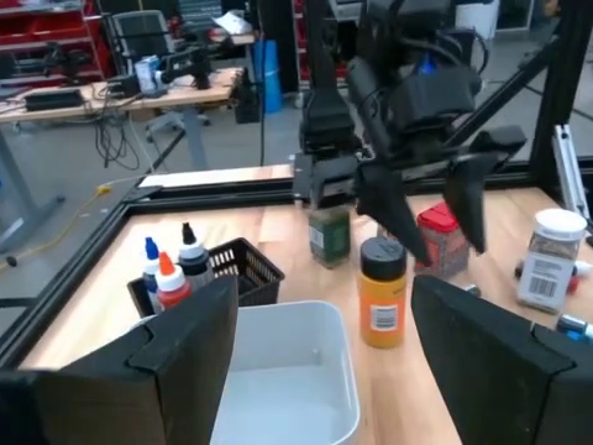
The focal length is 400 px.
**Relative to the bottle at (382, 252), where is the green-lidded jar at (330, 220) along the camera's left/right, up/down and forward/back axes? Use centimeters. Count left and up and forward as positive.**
(3.5, 3.1, 13.5)

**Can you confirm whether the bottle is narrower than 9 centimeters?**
yes

